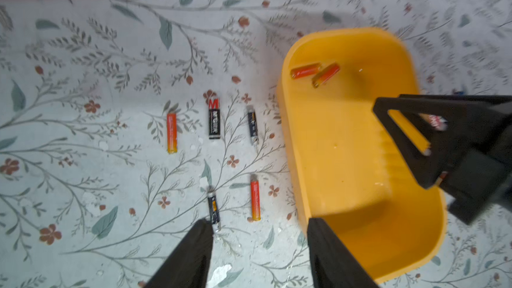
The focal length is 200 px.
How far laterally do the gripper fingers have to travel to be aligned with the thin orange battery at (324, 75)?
Right 8 centimetres.
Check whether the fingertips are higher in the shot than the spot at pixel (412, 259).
Yes.
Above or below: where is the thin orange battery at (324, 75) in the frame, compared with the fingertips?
Above.
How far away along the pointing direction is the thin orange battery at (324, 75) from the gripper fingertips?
20 centimetres.
